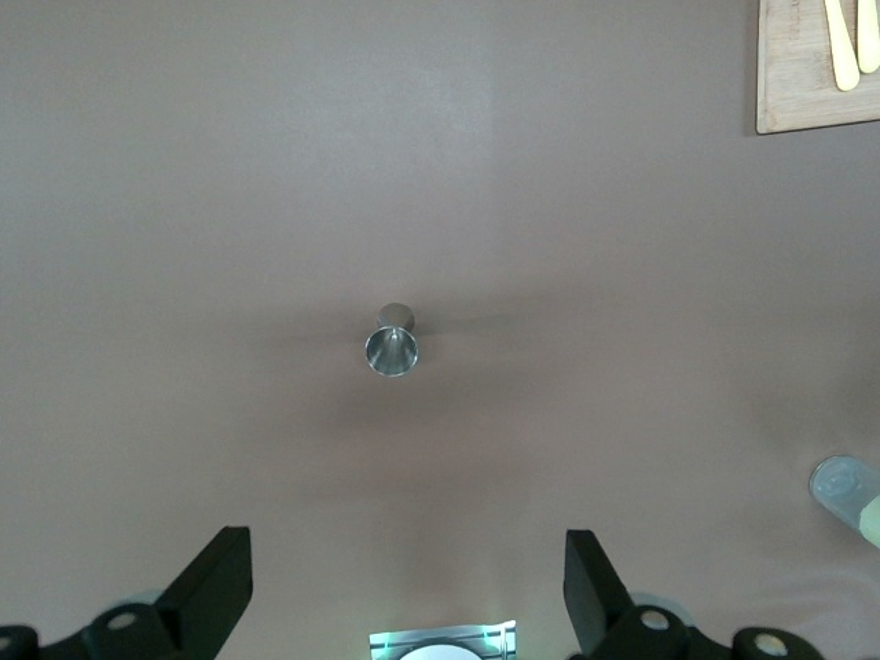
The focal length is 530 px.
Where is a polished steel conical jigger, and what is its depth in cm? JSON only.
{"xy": [392, 349], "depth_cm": 51.7}
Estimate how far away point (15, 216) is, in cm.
53.4
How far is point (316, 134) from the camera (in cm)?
53.3
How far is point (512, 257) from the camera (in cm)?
58.1
